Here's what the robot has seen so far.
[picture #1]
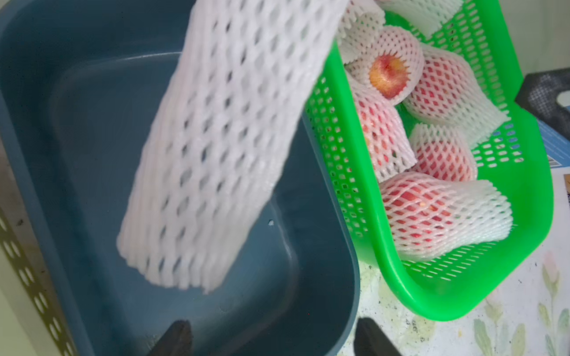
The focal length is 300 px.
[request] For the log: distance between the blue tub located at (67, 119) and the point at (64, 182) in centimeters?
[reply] 4.1
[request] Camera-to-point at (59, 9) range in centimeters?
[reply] 15.4
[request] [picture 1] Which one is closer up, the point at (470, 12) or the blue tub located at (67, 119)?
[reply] blue tub located at (67, 119)
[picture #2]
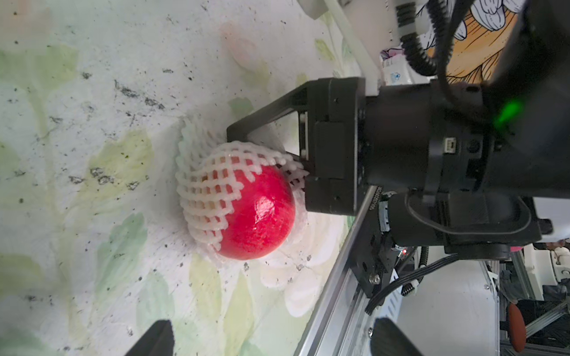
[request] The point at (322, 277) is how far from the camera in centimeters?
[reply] 28.2
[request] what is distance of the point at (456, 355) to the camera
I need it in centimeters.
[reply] 49.2
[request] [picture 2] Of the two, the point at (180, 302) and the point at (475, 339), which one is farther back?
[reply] point at (475, 339)
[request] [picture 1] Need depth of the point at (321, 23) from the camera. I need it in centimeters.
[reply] 10.5
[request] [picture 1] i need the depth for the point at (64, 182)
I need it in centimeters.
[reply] 18.3
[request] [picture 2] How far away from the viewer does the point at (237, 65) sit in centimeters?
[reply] 24.9
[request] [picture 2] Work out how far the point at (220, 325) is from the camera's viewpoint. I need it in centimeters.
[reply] 19.6
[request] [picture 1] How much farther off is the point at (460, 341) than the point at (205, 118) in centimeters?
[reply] 25.4
